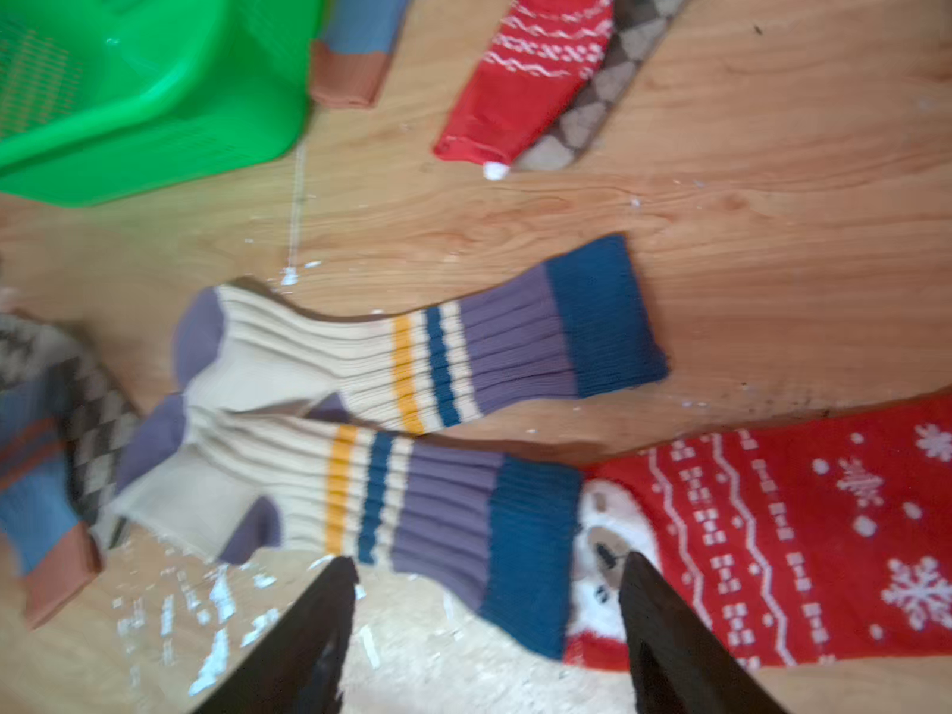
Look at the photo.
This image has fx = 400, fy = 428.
**Question:** my fingertips and the red snowflake sock seen at <876, 534>: how far apart? Use mm.
**Answer:** 155mm

**Question:** my fingertips and the striped sock seen at <551, 335>: how far apart? Use mm.
**Answer:** 131mm

